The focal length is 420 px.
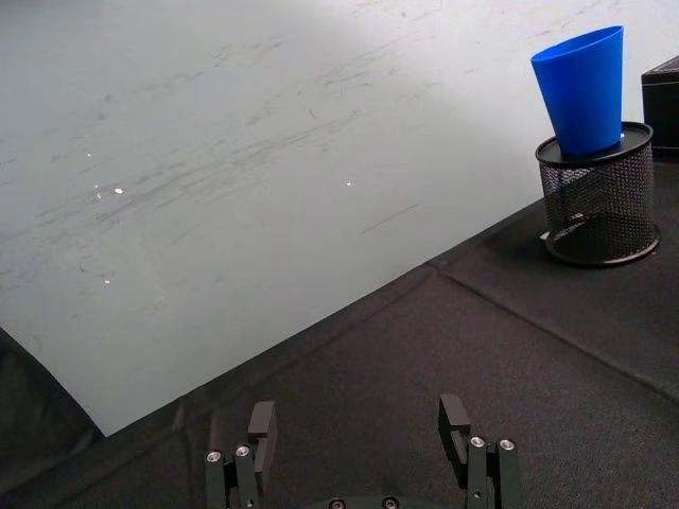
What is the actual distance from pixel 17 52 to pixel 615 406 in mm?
711

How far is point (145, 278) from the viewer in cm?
64.4

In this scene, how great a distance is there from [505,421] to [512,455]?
0.136 meters

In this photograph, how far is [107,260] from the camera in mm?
620

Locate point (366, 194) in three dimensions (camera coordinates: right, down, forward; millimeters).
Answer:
(43, -91, 713)

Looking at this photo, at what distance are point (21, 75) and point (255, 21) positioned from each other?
30.6cm

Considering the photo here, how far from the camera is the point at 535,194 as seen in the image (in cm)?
82.7

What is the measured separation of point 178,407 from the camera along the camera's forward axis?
0.401m

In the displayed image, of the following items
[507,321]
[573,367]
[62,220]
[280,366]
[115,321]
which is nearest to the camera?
[573,367]

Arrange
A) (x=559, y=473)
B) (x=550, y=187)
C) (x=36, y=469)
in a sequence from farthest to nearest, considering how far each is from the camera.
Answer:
(x=36, y=469)
(x=550, y=187)
(x=559, y=473)

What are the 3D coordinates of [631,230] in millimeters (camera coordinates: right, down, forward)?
(236, -14, 337)

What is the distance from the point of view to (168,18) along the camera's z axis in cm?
55.1

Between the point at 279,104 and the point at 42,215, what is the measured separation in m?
0.369

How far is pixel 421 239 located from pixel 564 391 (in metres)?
0.523

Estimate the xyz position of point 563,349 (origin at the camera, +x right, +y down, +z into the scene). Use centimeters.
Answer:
(15.7, 7.2, 29.3)

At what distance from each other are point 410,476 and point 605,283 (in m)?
0.219

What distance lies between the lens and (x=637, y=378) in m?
0.253

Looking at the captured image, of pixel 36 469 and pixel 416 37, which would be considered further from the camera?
pixel 416 37

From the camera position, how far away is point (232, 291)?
0.693 metres

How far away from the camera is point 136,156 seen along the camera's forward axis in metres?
0.590

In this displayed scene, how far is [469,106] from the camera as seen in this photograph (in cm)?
72.1

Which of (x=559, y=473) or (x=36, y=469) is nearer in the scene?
(x=559, y=473)
